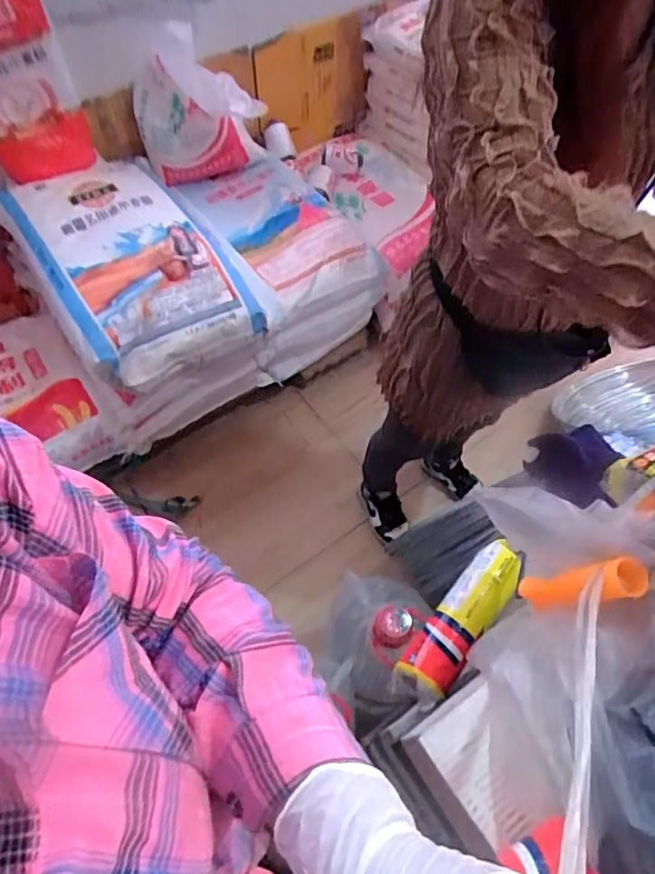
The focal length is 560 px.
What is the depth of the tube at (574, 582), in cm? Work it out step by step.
Endpoints: (517, 591), (649, 575)
Physical size ~ 12.7 cm
Size in pixels = sqrt((649 - 517)**2 + (591 - 575)**2) = 133 px
Distance from the camera = focal length * physical size / size in pixels = 560 * 12.7 / 133 = 53.5 cm
